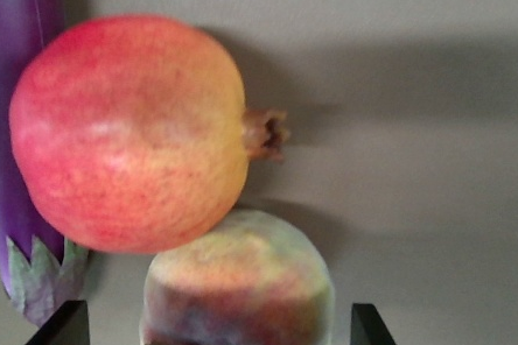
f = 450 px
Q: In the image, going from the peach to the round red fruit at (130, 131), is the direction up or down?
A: up
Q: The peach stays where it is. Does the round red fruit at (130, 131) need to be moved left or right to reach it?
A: right
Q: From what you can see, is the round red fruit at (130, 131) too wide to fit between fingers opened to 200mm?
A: No.
